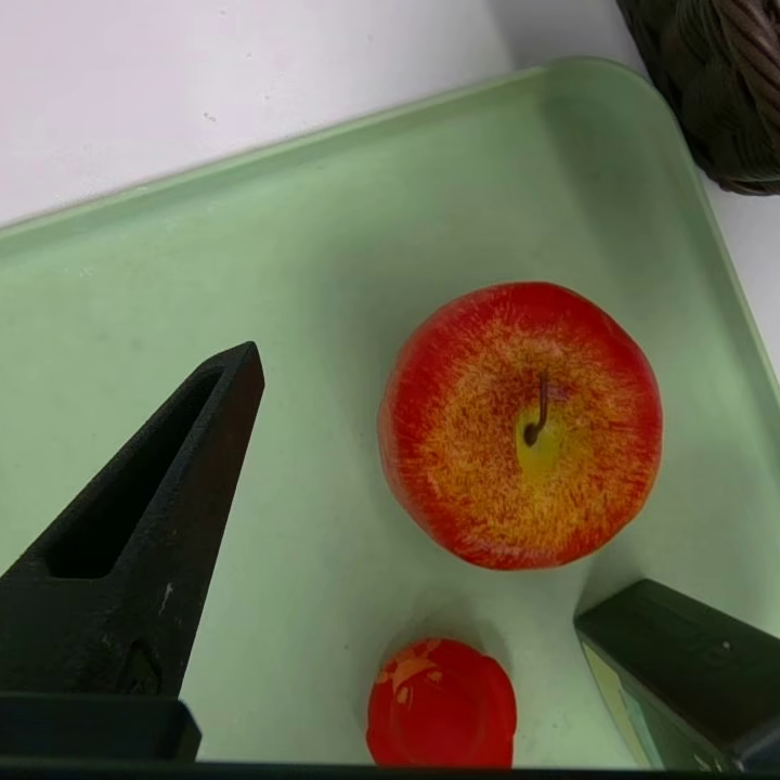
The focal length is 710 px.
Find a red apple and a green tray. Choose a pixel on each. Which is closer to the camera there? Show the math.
Red apple: at (521, 415), depth ≈ 17.6 cm
Green tray: at (295, 247), depth ≈ 23.0 cm
Compare the depths: 17.6 < 23.0
Closer to the camera: red apple
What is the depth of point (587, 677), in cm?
24.0
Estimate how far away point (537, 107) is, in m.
0.25
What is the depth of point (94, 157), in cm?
22.2
